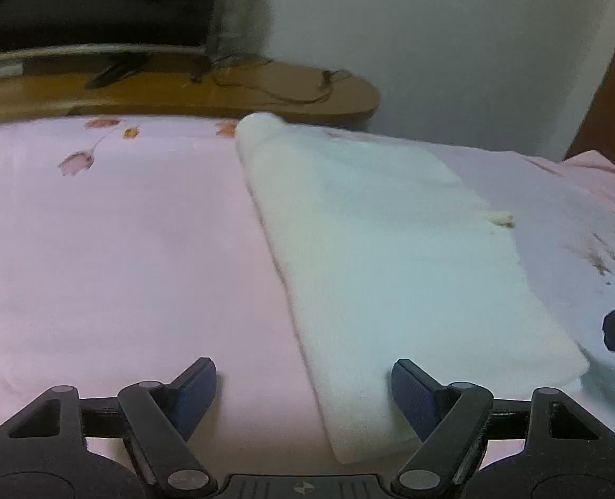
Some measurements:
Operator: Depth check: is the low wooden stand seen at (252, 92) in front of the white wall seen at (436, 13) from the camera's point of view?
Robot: Yep.
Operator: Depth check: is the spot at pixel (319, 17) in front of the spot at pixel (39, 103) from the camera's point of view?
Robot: Nope.
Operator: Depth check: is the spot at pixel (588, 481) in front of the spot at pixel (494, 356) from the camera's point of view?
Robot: Yep.
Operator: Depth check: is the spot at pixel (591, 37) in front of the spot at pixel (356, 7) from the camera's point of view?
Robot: Nope.
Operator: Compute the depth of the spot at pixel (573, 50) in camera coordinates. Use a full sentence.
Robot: Along the camera's viewing axis, the spot at pixel (573, 50) is 1289 millimetres out.
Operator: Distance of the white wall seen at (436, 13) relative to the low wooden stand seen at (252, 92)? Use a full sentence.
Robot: The distance of the low wooden stand seen at (252, 92) from the white wall seen at (436, 13) is about 756 millimetres.
